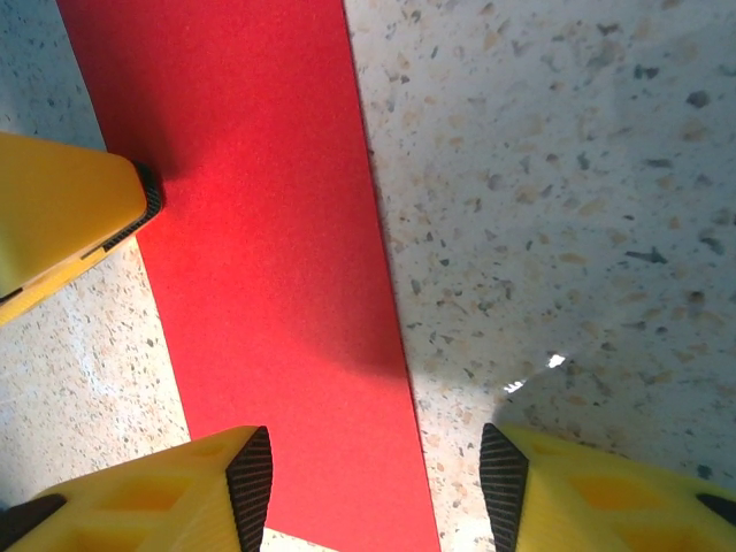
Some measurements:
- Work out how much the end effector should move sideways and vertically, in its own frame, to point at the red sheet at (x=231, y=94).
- left by 35 mm / up by 65 mm
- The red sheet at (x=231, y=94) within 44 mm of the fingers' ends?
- no
